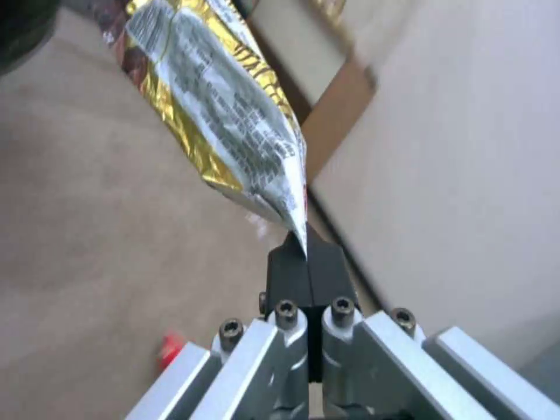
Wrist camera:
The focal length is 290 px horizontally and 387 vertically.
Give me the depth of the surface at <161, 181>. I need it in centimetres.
It's roughly 63.2 centimetres from the lens.

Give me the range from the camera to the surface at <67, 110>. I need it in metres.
Estimated at 0.545 metres.

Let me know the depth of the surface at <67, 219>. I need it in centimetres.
About 42.7 centimetres from the camera.

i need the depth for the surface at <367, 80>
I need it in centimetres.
It's 99.6 centimetres away.

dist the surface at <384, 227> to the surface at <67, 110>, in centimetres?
Roughly 101.2 centimetres in a straight line.

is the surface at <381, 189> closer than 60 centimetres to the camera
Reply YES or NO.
NO

